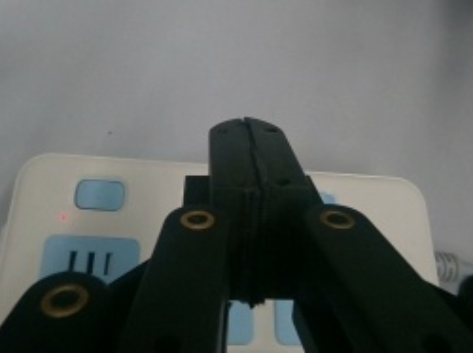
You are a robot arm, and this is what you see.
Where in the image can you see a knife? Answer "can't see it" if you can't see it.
can't see it
